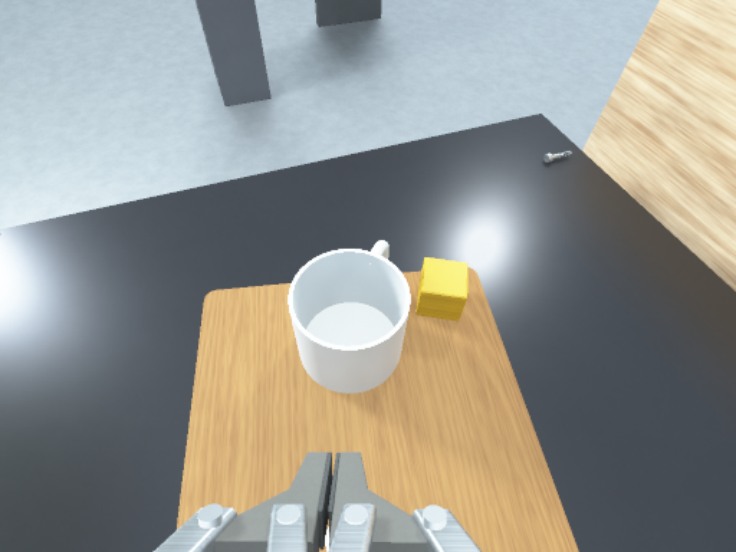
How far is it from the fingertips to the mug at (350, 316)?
28.3 cm
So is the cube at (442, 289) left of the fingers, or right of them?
right
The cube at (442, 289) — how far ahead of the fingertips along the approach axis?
26.2 cm
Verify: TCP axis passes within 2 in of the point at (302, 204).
no
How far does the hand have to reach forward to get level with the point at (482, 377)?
24.2 cm
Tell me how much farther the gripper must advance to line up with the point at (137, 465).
18.0 cm
